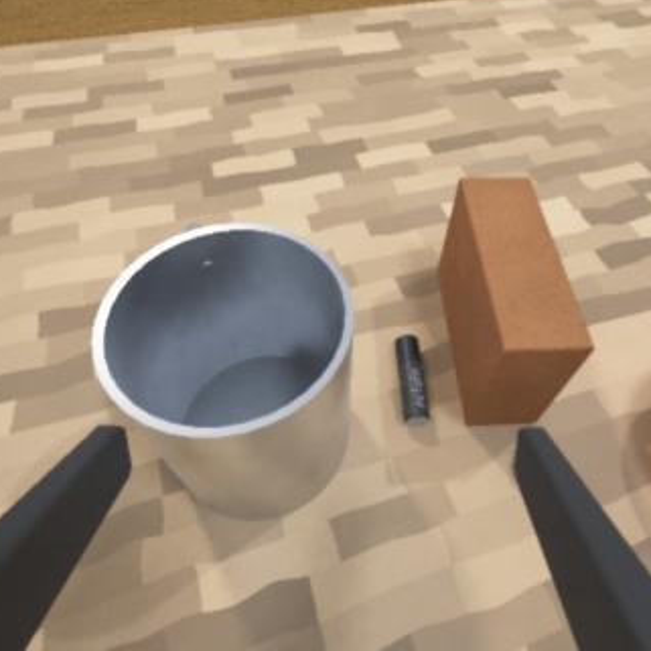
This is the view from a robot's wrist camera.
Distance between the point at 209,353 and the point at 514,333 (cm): 15 centimeters
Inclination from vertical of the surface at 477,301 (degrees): 0°
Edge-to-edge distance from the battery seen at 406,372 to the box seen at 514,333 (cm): 2 centimeters
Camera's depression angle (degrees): 57°
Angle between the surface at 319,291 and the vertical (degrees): 0°
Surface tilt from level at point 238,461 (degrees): 90°
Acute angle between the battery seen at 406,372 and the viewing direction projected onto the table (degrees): 1°
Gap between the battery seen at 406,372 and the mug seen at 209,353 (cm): 3 centimeters
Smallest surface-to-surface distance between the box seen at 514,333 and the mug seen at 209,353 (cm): 6 centimeters
